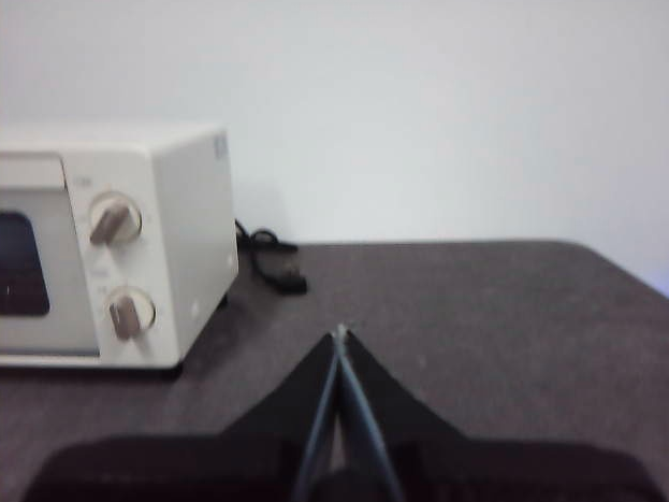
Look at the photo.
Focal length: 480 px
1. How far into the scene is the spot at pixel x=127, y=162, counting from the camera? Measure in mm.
339 mm
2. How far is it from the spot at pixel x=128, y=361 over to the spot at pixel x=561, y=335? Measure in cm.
41 cm
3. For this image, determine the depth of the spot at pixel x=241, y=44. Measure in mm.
684 mm
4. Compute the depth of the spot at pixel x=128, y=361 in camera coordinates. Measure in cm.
39 cm
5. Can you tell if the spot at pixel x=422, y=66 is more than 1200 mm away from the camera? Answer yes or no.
no
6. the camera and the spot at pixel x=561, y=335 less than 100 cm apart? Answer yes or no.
yes
